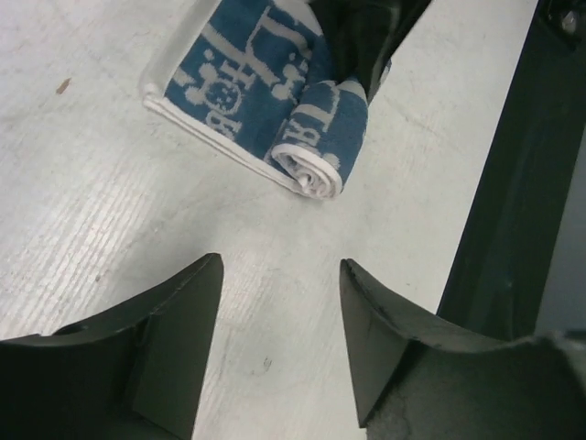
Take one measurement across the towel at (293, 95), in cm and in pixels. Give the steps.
Real span ≈ 15.6 cm
Edges: (178, 27), (363, 136)
Span in the image = √((363 - 178)² + (136 - 27)²) = 215 px
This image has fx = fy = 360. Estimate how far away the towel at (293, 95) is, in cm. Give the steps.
Depth = focal length · real span / span in the image = 360 · 15.6 / 215 = 26.1 cm
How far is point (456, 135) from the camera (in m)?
0.359
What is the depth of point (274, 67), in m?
0.281
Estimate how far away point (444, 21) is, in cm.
36.6
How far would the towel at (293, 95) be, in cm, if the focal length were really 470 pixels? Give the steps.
Depth = focal length · real span / span in the image = 470 · 15.6 / 215 = 34.1 cm
